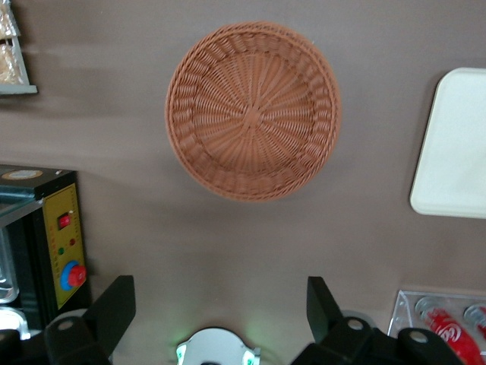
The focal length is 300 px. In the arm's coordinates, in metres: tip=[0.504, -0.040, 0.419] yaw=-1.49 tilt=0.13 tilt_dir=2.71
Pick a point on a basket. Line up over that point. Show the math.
Basket: pixel (253, 111)
Spot straight below the gripper: (251, 153)
Error right in the picture ≈ 0.004 m
Error up in the picture ≈ 0.078 m
Picture right, in the arm's axes = (cos(yaw), sin(yaw)) = (cos(-1.49), sin(-1.49)) = (0.081, -0.997)
Picture up, in the arm's axes = (-sin(yaw), cos(yaw)) = (0.997, 0.081)
Move = error right × picture right + error up × picture up = 0.004 × (0.081, -0.997) + 0.078 × (0.997, 0.081) = (0.078, 0.002) m
Target = tip + move = (0.504, -0.040) + (0.078, 0.002) = (0.582, -0.038) m
Distance to move = √(0.078² + 0.002²) = 0.078 m
Lined up to begin with (within 0.02 m)? 0.078 ≥ 0.02, so no
